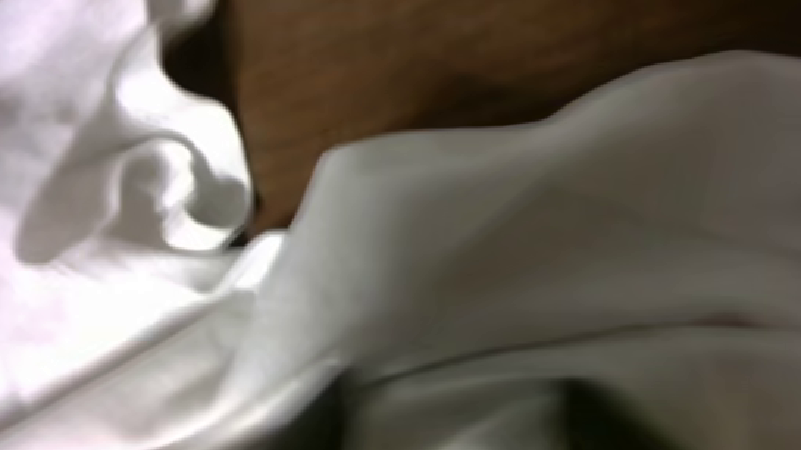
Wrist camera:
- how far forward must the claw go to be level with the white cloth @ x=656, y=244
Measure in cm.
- 1.4 cm
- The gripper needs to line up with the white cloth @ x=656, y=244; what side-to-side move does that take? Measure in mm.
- right: 41 mm
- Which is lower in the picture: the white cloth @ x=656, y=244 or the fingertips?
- the fingertips
